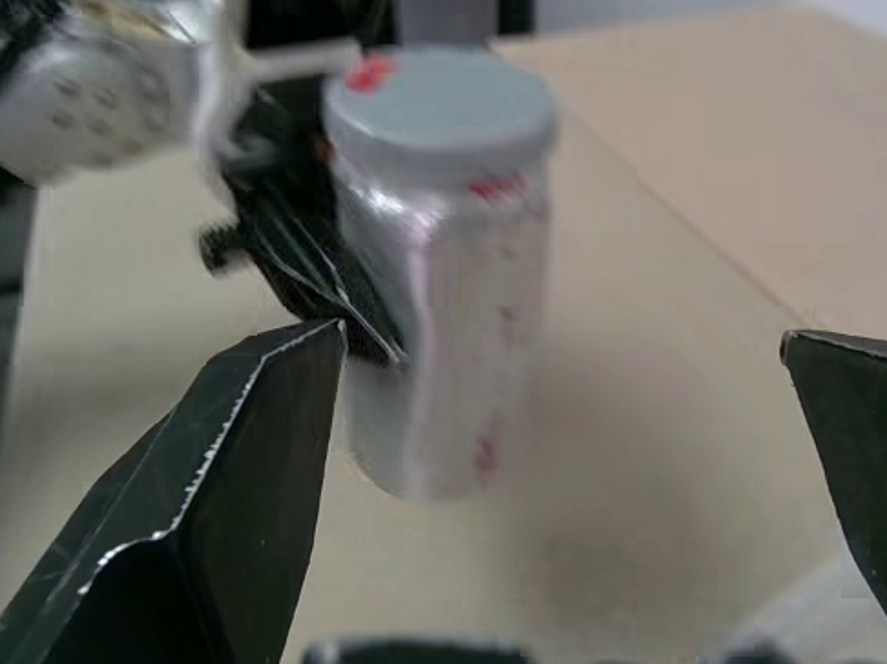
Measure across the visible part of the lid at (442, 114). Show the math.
Physical span: about 5.3 cm
Endpoints: (327, 114), (555, 114)
Apparent span = 555 - 327 = 228 px
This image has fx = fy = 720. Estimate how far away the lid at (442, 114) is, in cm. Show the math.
Distance from the camera = focal length * physical span / apparent span = 720 * 5.3 / 228 = 16.7 cm
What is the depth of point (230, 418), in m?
0.067
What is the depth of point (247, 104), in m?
0.202
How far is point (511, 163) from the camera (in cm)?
15.7
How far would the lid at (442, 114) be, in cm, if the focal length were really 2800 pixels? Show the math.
Distance from the camera = focal length * physical span / apparent span = 2800 * 5.3 / 228 = 65.1 cm
